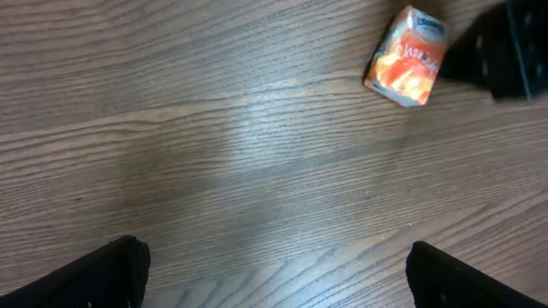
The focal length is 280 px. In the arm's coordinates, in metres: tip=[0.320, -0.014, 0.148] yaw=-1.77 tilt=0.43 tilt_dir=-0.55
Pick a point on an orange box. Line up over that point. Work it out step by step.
Orange box: pixel (406, 62)
Going straight down, the gripper lands at: (246, 183)
Offset right in the image ≈ 0.135 m
Offset up in the image ≈ 0.108 m
Image right, in the arm's axes = (cos(yaw), sin(yaw)) = (cos(-1.77), sin(-1.77)) = (-0.198, -0.980)
Image up, in the arm's axes = (-sin(yaw), cos(yaw)) = (0.980, -0.198)
Move = offset right × image right + offset up × image up = 0.135 × (-0.198, -0.980) + 0.108 × (0.980, -0.198) = (0.079, -0.154) m
Goal = tip + move = (0.320, -0.014) + (0.079, -0.154) = (0.399, -0.168) m
Distance to move = √(0.079² + (-0.154)²) = 0.173 m
Already lined up (within 0.02 m)? 0.173 ≥ 0.02, so no
